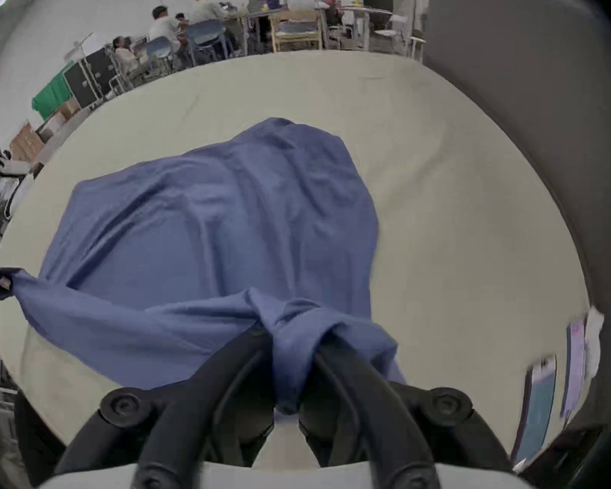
Question: In this picture, how far from the camera is pixel (401, 151)? Roughly is fine.
Answer: About 348 mm

Question: How do pixel (217, 94) and pixel (165, 187) compare, which is closer to the camera?
Answer: Pixel (165, 187)

Question: How far off is pixel (262, 233) from pixel (361, 63)? Roughly is fine.
Answer: About 852 mm

Question: Give the depth of pixel (302, 52) relative to the camera. Roughly is fine.
Answer: About 769 mm

Question: How far does the camera sit from pixel (262, 233)? Roughly is fine.
Answer: About 260 mm

